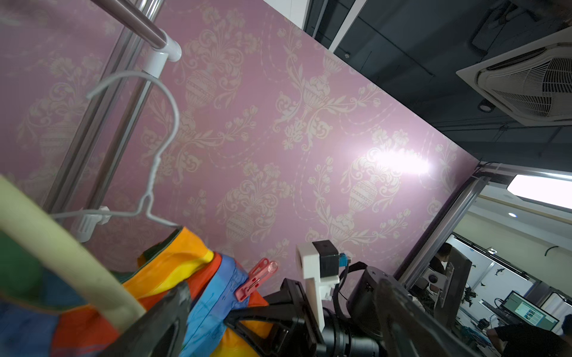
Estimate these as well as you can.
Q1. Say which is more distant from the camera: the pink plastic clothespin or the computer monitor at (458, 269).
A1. Of the pink plastic clothespin and the computer monitor at (458, 269), the one farther from the camera is the computer monitor.

